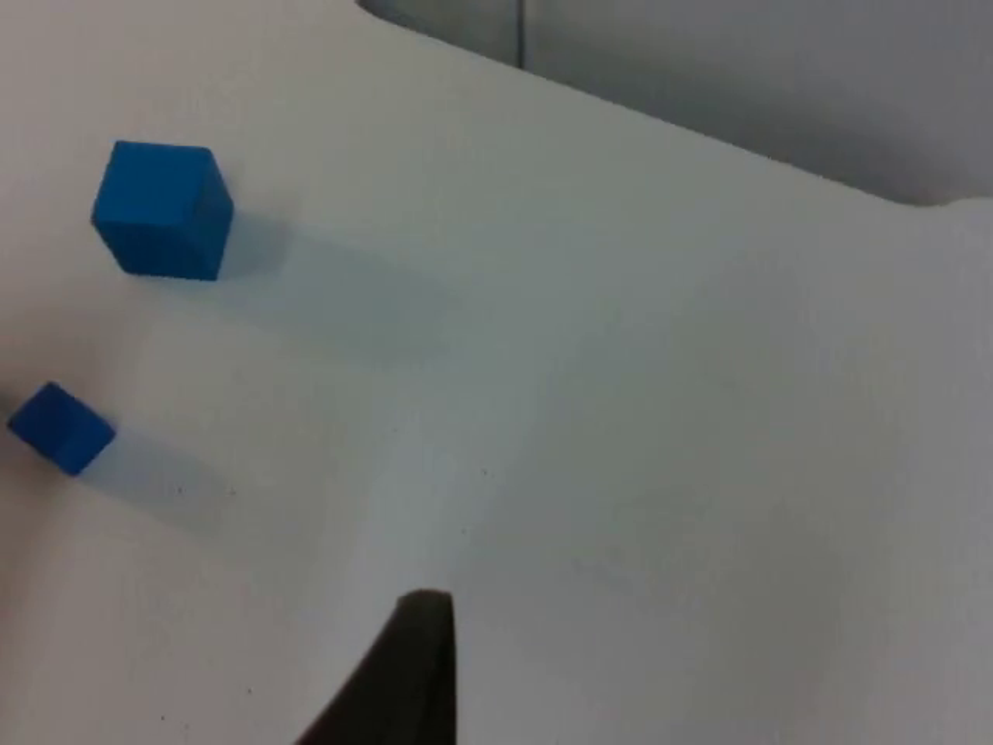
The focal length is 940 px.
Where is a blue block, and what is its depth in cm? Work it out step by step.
Pixel: (163, 210)
Endpoints: (94, 204), (232, 216)
Size in the image = sqrt((232 - 94)^2 + (216 - 204)^2) = 139 px
Real size: about 7.2 cm
Distance = focal length * real size / size in the image = 940 * 7.2 / 139 = 48.7 cm
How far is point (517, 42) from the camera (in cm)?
59.7
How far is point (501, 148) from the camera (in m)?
0.555
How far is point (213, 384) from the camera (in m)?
0.482
